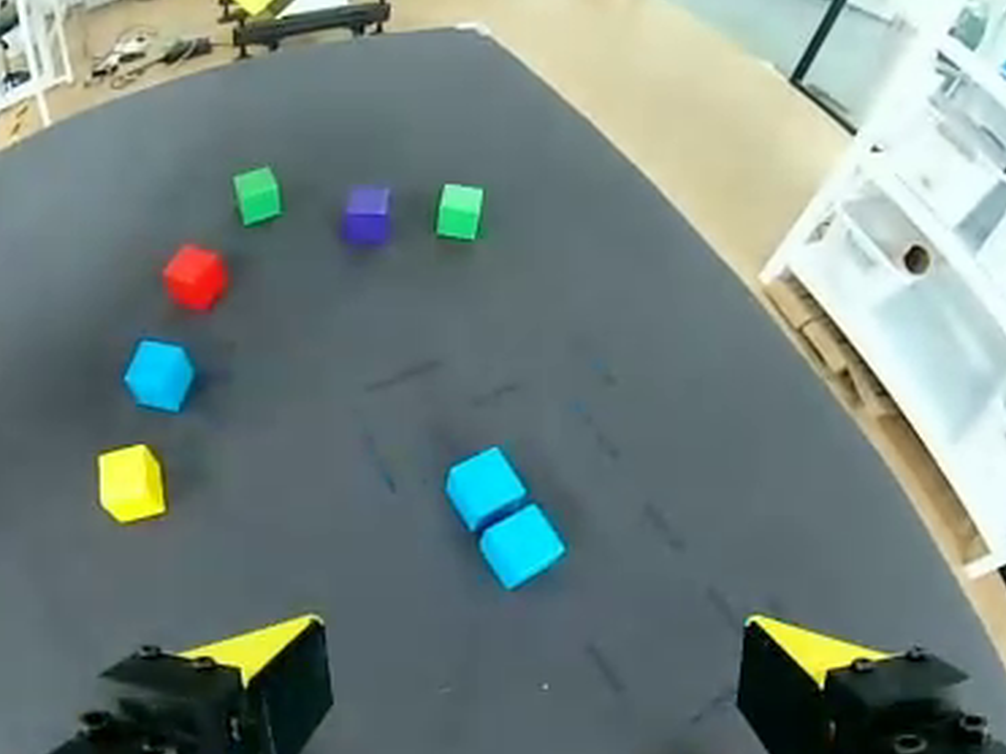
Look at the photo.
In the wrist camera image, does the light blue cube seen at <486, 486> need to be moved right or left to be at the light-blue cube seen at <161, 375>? Left.
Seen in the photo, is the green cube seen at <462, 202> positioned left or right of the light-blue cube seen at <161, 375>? Right.
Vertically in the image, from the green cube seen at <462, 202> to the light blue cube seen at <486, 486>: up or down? Down.
